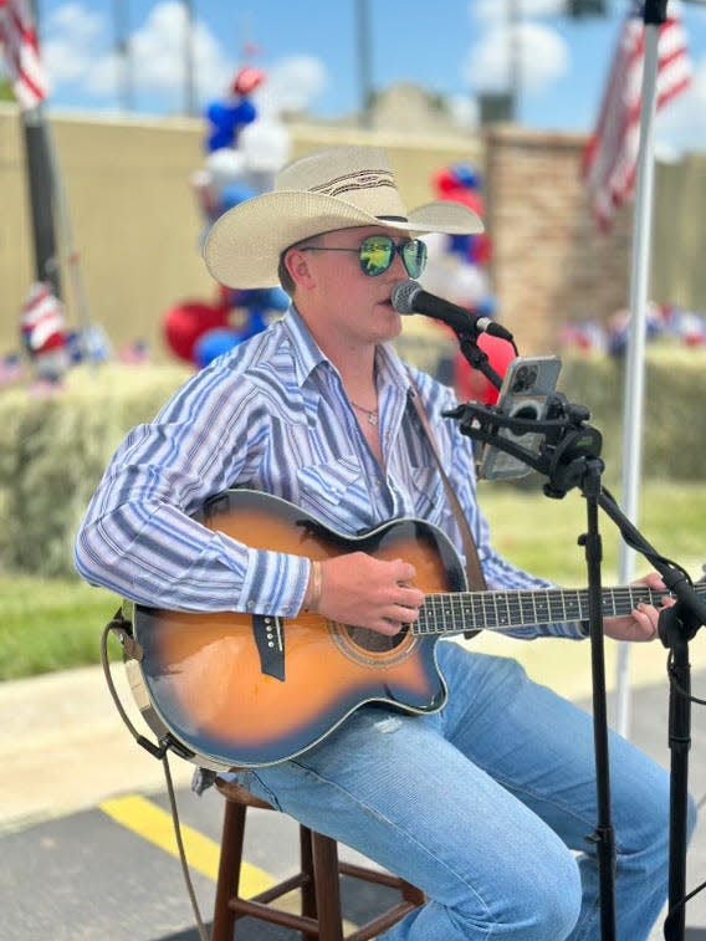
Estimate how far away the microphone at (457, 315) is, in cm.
225.8
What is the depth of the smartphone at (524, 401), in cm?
215.6
